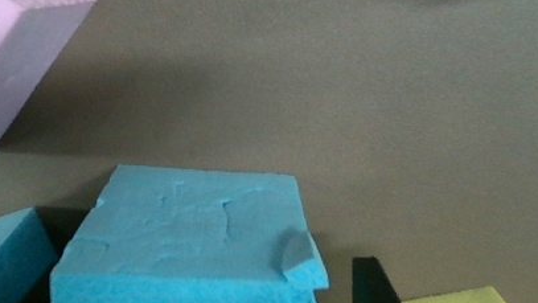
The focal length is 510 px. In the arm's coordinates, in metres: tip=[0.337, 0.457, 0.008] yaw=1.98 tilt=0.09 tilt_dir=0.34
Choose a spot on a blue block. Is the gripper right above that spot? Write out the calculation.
Blue block: pixel (183, 293)
Where the gripper would land: (216, 269)
Offset right in the picture ≈ -0.004 m
Offset up in the picture ≈ 0.024 m (as if seen from straight overhead; perspective puts the point's pixel below the landing spot)
Picture right, in the arm's axes = (cos(yaw), sin(yaw)) = (cos(1.98), sin(1.98)) = (-0.398, 0.917)
Picture up, in the arm's axes = (-sin(yaw), cos(yaw)) = (-0.917, -0.398)
Move = offset right × picture right + offset up × picture up = -0.004 × (-0.398, 0.917) + 0.024 × (-0.917, -0.398) = (-0.020, -0.013) m
Goal = tip + move = (0.337, 0.457) + (-0.020, -0.013) = (0.317, 0.444) m
Length of the move = √((-0.020)² + (-0.013)²) = 0.024 m
Lined up (within 0.02 m)? 0.024 ≥ 0.02, so no
